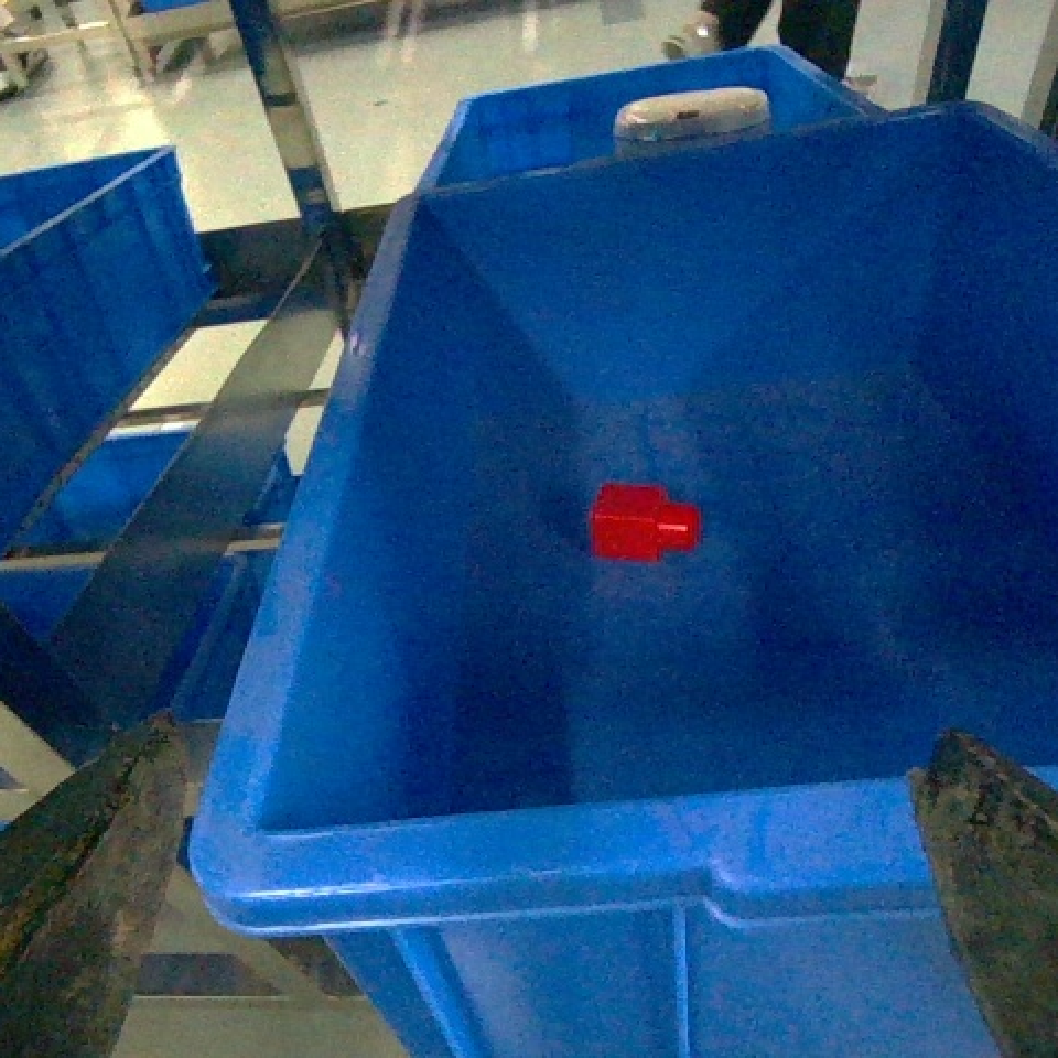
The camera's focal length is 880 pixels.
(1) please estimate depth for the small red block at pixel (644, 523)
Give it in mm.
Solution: 495 mm
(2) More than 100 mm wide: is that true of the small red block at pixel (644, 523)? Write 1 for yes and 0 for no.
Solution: 0
